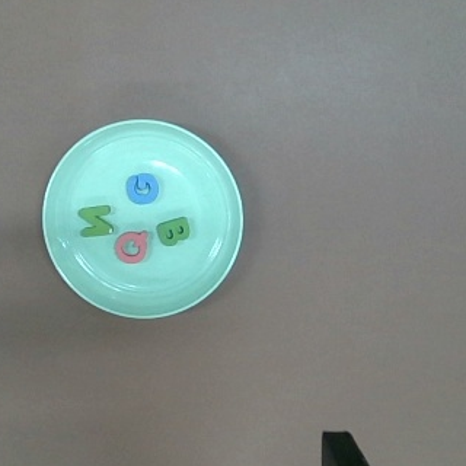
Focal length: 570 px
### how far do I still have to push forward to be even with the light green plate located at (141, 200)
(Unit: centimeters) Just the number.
42

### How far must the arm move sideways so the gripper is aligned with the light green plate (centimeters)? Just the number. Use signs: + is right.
-4

